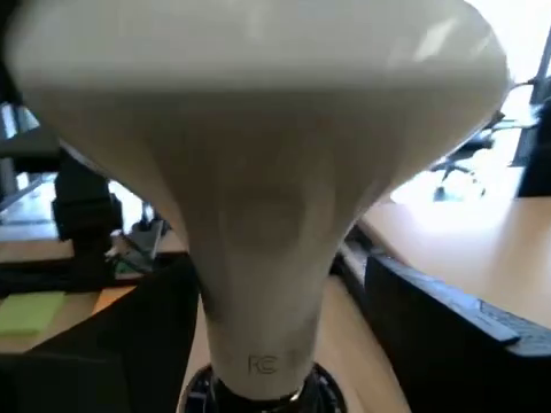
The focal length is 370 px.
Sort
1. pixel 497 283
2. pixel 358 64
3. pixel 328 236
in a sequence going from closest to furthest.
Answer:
pixel 358 64 → pixel 328 236 → pixel 497 283

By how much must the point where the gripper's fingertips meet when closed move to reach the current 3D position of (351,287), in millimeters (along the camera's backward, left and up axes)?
(-422, -104, -95)

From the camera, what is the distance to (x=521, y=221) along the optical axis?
81.8 cm

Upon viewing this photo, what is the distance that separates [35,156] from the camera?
31.51 inches

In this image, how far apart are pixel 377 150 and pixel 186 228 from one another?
0.139ft

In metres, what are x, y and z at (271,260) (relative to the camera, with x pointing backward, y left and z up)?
(-0.083, 0.001, -0.012)

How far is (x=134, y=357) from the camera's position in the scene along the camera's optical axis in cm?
5.9

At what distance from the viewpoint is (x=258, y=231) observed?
7.7 centimetres

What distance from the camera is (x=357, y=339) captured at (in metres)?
0.447

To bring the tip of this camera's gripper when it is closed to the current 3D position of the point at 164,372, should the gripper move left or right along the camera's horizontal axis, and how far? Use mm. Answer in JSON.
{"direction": "left", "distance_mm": 25}

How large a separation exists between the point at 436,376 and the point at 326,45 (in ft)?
0.215

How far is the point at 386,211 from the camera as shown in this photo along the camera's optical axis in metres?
0.856

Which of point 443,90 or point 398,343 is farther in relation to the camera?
point 398,343

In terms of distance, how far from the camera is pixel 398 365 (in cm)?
9.0

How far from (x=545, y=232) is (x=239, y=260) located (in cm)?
88.4

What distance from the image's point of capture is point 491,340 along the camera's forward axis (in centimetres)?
6.2

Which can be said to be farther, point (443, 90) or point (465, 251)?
point (465, 251)

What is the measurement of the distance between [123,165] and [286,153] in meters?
0.031

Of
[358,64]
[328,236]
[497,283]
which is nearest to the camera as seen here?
[358,64]

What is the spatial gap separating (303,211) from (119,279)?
0.506 meters

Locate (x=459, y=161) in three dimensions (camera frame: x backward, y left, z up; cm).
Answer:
(-316.5, -151.2, 37.4)

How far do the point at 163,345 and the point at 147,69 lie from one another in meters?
0.052

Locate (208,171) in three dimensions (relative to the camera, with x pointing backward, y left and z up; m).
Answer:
(-0.066, 0.012, 0.006)

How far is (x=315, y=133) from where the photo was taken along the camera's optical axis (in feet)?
0.205

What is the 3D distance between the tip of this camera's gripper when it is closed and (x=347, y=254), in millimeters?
508

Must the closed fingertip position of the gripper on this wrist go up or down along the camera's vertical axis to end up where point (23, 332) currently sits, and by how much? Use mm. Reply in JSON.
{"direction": "down", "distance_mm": 135}

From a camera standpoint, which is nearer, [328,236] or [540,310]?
[328,236]
